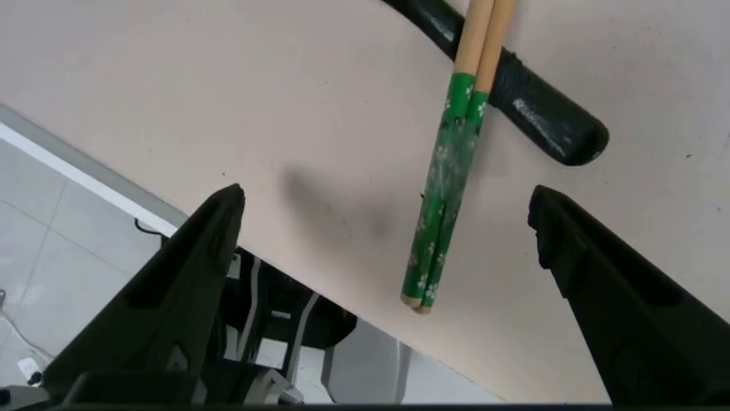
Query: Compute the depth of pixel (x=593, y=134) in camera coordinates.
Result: Approximately 12.9 centimeters.
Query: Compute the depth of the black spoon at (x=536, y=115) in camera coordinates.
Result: Approximately 13.3 centimeters.
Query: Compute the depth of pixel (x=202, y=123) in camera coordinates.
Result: Approximately 15.9 centimeters.
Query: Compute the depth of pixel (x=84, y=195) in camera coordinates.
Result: Approximately 113.0 centimeters.
